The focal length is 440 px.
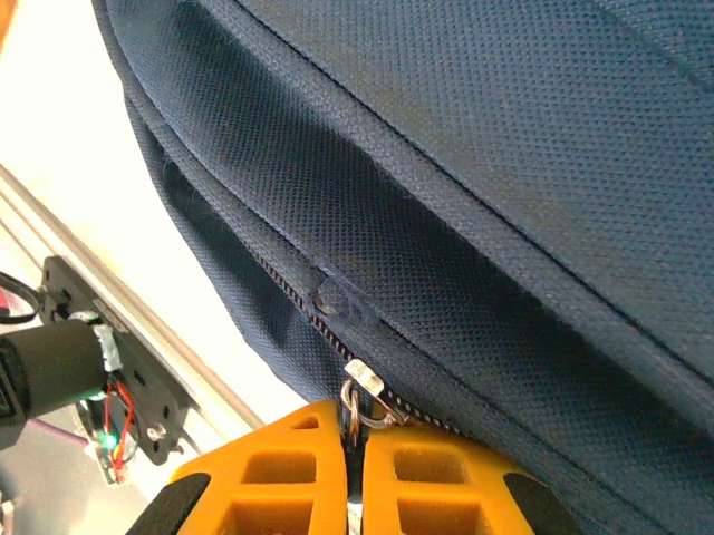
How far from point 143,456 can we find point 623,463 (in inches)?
14.36

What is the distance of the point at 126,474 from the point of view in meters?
0.352

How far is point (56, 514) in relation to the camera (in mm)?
471

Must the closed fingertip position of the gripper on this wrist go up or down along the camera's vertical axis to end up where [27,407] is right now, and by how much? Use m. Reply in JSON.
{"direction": "down", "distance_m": 0.056}

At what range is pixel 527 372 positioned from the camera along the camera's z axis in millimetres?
74

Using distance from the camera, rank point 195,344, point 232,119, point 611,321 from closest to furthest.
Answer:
point 611,321 < point 232,119 < point 195,344

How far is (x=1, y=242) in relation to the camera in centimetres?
44.1

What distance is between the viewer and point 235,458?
2.64 inches

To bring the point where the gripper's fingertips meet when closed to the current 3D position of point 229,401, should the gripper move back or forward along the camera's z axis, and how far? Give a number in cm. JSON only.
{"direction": "forward", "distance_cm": 18.7}

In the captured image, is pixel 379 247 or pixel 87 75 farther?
pixel 87 75

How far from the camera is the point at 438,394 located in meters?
0.073

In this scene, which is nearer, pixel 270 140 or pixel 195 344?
pixel 270 140

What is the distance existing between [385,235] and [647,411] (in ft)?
0.168

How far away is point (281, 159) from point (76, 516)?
1.733 feet

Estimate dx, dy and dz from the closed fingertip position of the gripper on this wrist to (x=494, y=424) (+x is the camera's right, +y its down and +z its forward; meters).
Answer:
(0.022, -0.009, -0.022)

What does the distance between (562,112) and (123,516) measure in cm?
47.0

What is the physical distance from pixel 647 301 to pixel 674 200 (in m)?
0.016

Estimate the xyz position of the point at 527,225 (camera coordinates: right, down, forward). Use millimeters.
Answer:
(26, -6, 68)

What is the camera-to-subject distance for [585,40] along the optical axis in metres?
0.069

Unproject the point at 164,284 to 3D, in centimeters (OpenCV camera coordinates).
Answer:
(-13.5, 1.3, 30.0)

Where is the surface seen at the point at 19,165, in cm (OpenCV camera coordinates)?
(-32.0, -9.5, 40.6)

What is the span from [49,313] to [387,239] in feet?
1.284

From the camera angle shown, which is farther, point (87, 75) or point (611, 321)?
point (87, 75)

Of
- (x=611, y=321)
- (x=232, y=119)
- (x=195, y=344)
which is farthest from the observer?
(x=195, y=344)

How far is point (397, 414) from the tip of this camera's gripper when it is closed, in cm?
2.0

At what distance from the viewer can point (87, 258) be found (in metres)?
0.361

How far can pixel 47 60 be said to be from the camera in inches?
13.62
